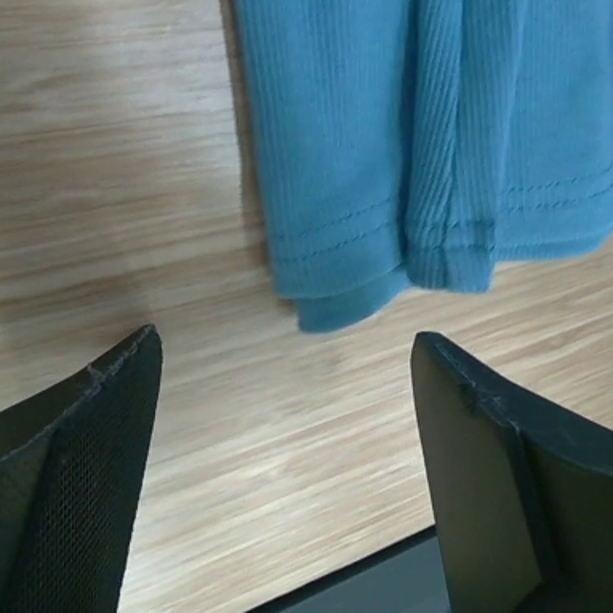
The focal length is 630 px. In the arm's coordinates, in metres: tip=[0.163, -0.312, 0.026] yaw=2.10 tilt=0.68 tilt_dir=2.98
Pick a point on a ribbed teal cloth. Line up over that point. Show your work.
Ribbed teal cloth: at (453, 42)
Spot straight below the gripper: (258, 318)
Error right in the picture ≈ 0.047 m
Error up in the picture ≈ 0.068 m
Picture right, in the arm's axes = (cos(yaw), sin(yaw)) = (cos(2.10), sin(2.10)) = (-0.505, 0.863)
Picture up, in the arm's axes = (-sin(yaw), cos(yaw)) = (-0.863, -0.505)
Move = error right × picture right + error up × picture up = 0.047 × (-0.505, 0.863) + 0.068 × (-0.863, -0.505) = (-0.082, 0.006) m
Target = tip + move = (0.163, -0.312) + (-0.082, 0.006) = (0.081, -0.306) m
Length of the move = √((-0.082)² + 0.006²) = 0.082 m
Lined up before the move (within 0.02 m)? 0.082 ≥ 0.02, so no
